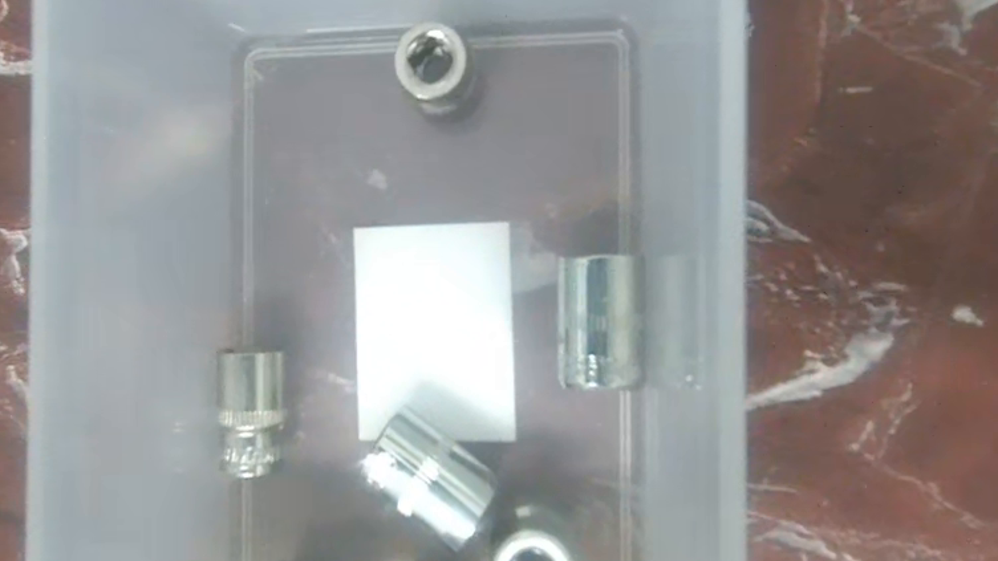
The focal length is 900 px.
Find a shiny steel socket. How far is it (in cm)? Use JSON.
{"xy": [420, 470], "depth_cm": 18.8}
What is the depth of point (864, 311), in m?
0.186
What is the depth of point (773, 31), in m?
0.191
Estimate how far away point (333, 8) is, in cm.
19.2
